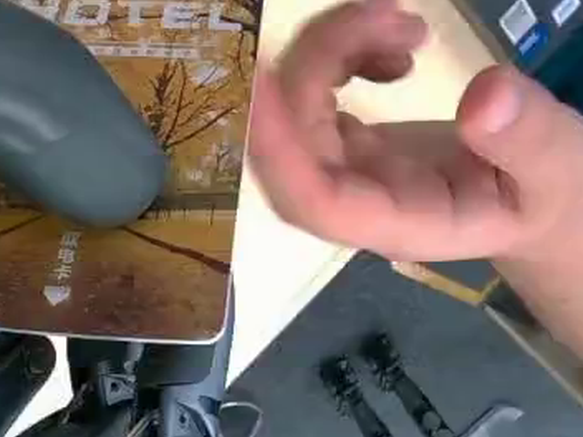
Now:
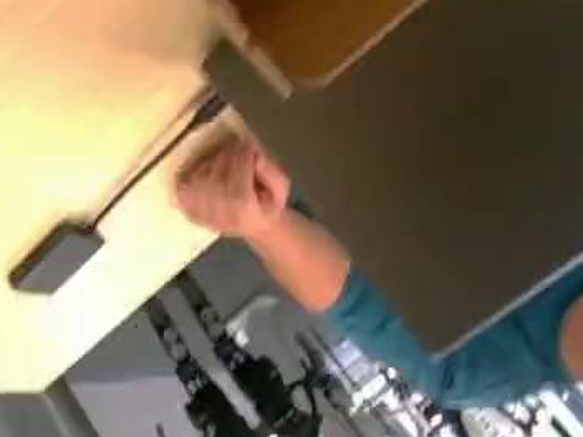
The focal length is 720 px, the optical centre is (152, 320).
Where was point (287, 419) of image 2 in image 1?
out of view
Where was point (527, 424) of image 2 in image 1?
out of view
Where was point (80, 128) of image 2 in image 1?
out of view
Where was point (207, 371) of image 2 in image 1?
out of view
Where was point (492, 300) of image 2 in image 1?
out of view
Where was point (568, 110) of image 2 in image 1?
out of view
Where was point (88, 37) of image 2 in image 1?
out of view
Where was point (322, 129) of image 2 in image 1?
out of view
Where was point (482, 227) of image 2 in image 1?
out of view
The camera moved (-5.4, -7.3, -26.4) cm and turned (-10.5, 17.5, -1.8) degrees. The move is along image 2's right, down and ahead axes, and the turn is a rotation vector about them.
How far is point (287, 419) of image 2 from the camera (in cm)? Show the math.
Match in image 1: out of view, so can't triangulate
Depth by eye: about 238.4 cm
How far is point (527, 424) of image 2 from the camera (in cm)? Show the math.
Match in image 1: out of view, so can't triangulate
Depth by eye: about 404.1 cm
